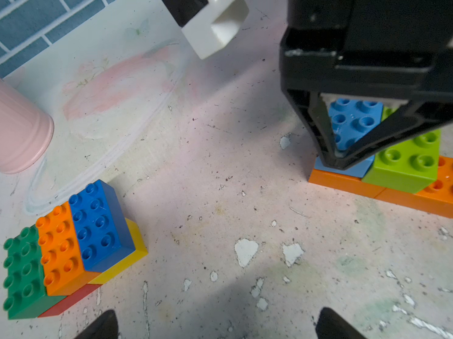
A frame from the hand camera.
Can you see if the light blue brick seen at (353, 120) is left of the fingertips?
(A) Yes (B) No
B
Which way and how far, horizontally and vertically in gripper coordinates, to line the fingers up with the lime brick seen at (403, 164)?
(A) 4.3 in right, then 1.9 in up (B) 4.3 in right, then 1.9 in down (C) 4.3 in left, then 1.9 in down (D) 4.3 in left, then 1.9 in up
A
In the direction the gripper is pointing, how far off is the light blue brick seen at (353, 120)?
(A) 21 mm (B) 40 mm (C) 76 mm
C
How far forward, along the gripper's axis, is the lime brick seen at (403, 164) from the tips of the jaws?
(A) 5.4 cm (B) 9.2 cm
A
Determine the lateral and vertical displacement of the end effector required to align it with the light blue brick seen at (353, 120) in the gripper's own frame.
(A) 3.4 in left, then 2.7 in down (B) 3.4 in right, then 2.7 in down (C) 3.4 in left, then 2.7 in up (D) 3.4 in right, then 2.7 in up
D
